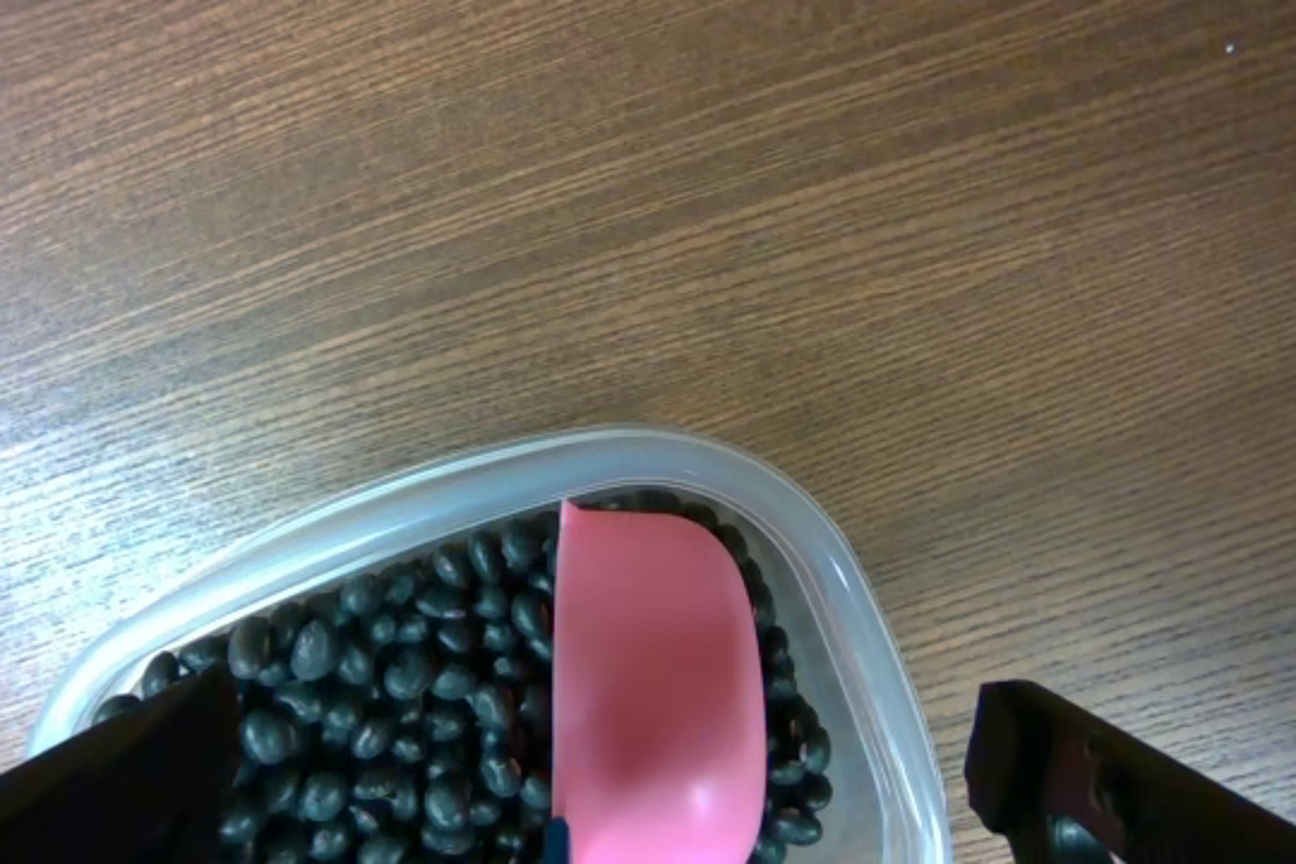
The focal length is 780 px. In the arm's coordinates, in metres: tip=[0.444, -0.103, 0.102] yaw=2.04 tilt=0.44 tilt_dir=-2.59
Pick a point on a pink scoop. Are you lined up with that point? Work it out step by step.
Pink scoop: at (658, 673)
Going straight down, the gripper lands at: (624, 638)
Error right in the picture ~ 0.006 m
Error up in the picture ~ -0.005 m
Picture right, in the arm's axes = (cos(yaw), sin(yaw)) = (cos(2.04), sin(2.04)) = (-0.452, 0.892)
Picture up, in the arm's axes = (-sin(yaw), cos(yaw)) = (-0.892, -0.452)
Move = error right * picture right + error up * picture up = 0.006 * (-0.452, 0.892) + (-0.005) * (-0.892, -0.452) = (0.002, 0.008) m
Goal = tip + move = (0.444, -0.103) + (0.002, 0.008) = (0.446, -0.095) m
Length of the move = sqrt(0.002**2 + 0.008**2) = 0.008 m
Lined up (within 0.02 m)? 0.008 < 0.02, so yes
